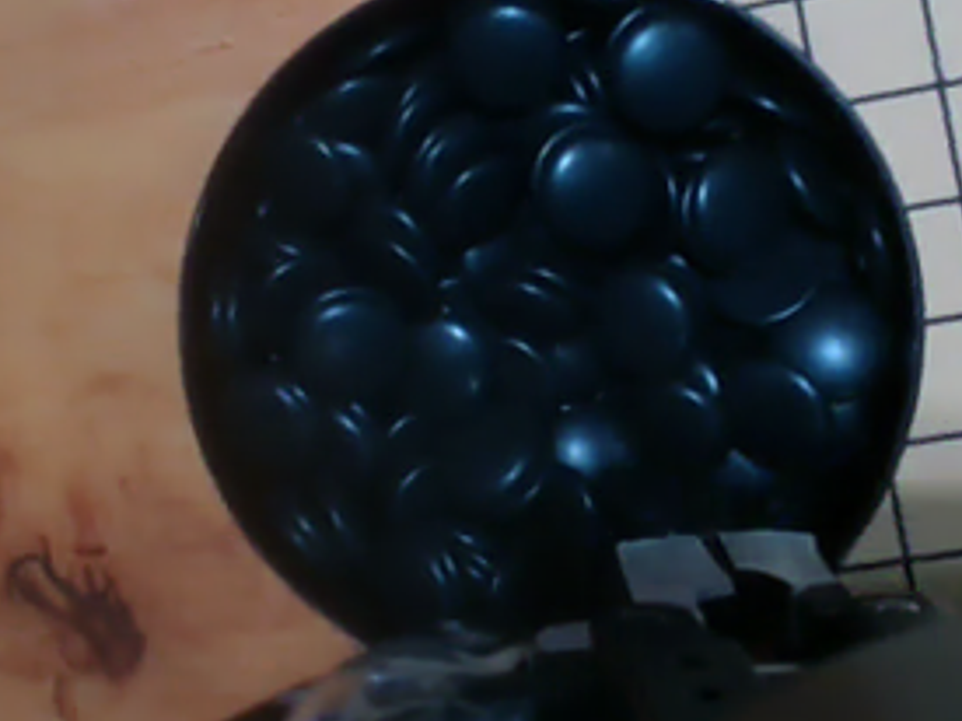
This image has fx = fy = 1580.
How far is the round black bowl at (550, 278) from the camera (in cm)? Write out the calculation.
Real span ≈ 12.7 cm
Edges: (185, 371), (901, 205)
Span in pixels = √((901 - 185)² + (371 - 205)²) = 735 px
Distance from the camera = focal length × real span / span in pixels = 1580 × 12.7 / 735 = 27.3 cm
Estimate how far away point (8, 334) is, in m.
0.335
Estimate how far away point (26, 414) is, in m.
0.334
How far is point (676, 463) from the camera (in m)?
0.289
